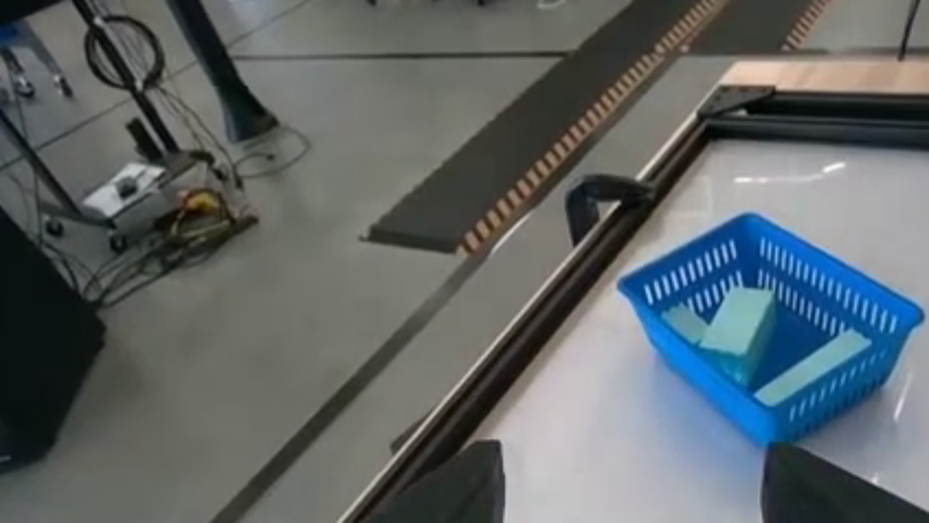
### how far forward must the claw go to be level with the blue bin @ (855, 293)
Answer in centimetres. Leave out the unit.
31.5

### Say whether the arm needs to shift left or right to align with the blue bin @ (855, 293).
right

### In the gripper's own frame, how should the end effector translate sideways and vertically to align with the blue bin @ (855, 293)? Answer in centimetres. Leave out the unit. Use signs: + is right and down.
[15.9, 5.9]

